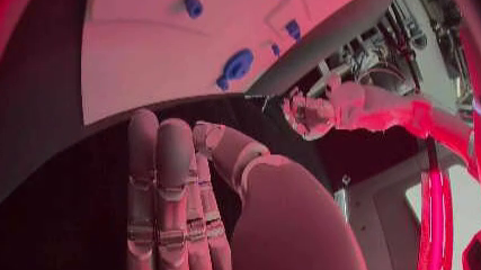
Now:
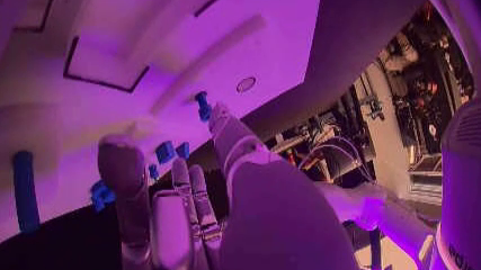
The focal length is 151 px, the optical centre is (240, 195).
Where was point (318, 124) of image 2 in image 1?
[363, 48]
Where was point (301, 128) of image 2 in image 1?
[345, 57]
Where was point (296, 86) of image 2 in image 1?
out of view
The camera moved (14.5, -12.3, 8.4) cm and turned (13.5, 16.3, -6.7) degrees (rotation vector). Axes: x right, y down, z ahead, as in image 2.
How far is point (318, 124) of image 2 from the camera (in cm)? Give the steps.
Match in image 1: (363, 48)
Lens distortion: too large to triangulate
Estimated depth ~ 110.2 cm
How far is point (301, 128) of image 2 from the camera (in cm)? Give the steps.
Match in image 1: (345, 57)
Lens distortion: too large to triangulate
Estimated depth ~ 146.4 cm
